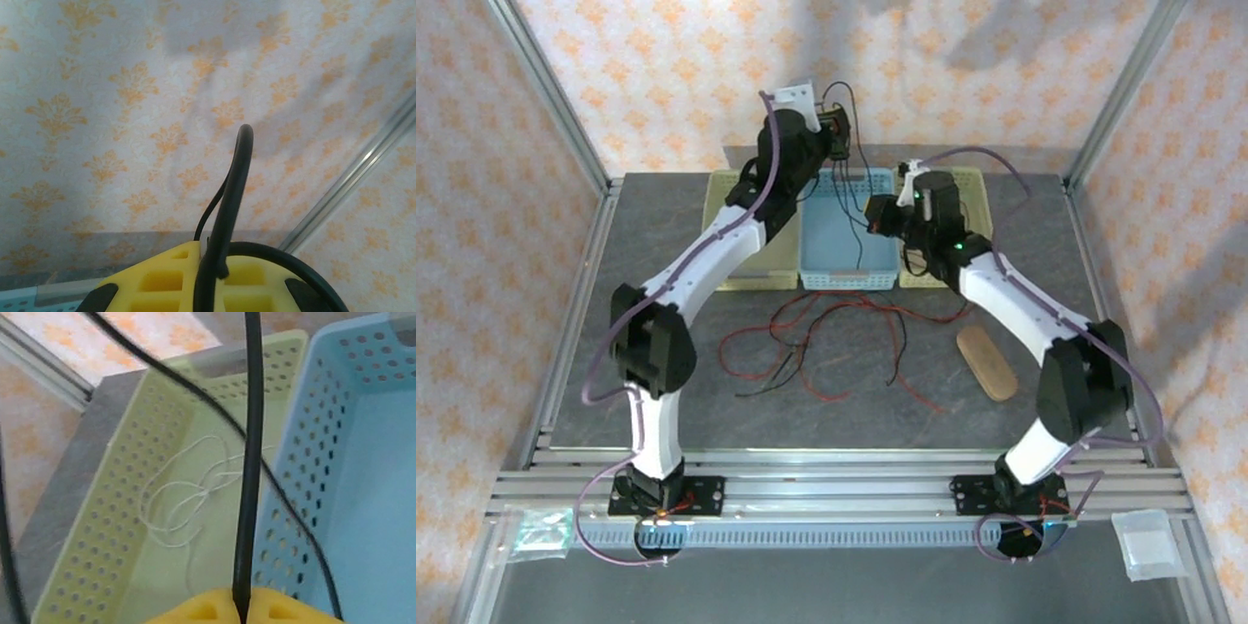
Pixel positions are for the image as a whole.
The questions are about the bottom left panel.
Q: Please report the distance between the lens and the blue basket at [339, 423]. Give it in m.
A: ~0.396 m
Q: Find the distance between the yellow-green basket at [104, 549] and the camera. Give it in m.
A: ~0.473 m
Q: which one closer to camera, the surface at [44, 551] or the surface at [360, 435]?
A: The surface at [360, 435]
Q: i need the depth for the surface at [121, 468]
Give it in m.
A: ~0.491 m
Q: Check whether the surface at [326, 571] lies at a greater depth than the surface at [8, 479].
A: No
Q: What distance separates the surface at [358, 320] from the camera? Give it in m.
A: ~0.350 m
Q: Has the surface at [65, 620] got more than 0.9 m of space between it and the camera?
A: No
